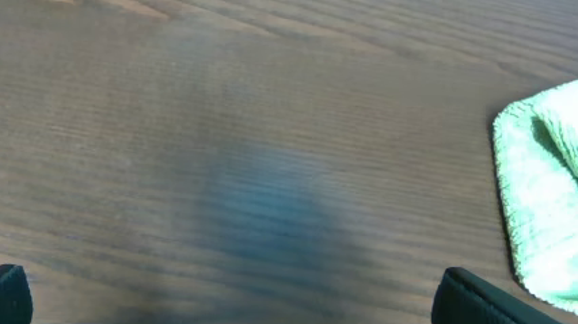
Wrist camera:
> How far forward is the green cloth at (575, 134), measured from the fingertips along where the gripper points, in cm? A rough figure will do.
16 centimetres
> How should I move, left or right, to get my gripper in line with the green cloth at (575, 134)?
right
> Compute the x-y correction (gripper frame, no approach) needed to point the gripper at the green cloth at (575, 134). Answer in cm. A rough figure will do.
21 centimetres to the right / 4 centimetres down
